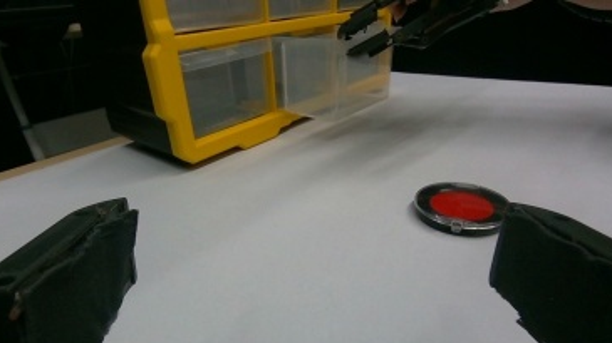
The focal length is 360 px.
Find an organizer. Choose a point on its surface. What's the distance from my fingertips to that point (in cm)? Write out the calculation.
Where the fingertips would meet: pixel (311, 221), depth ≈ 11.2 cm
Organizer: pixel (203, 64), depth ≈ 32.5 cm
Forward = object depth - fingertip depth = 32.5 - 11.2 = 21.3 cm
Right of the fingertips ≈ -7.6 cm
Down from the fingertips ≈ -12.9 cm
Distance = √(forward² + right² + down²) = √(21.3² + (-7.6)² + (-12.9)²) = 26.0 cm
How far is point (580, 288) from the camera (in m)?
0.068
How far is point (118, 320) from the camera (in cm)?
18.6
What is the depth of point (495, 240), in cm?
22.4
